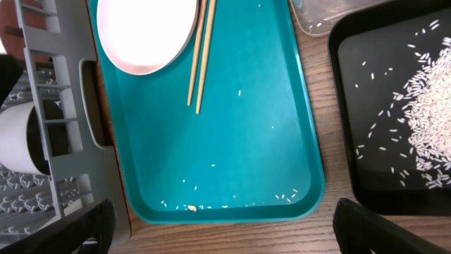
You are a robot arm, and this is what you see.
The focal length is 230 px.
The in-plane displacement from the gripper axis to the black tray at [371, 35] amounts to 0.15 meters right and 0.06 meters up.
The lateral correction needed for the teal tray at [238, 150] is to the right.
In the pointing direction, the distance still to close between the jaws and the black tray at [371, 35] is 0.18 meters.
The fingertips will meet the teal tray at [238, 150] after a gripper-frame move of 0.02 meters right, 0.08 meters down and 0.19 meters forward.
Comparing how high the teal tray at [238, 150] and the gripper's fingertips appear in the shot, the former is higher.
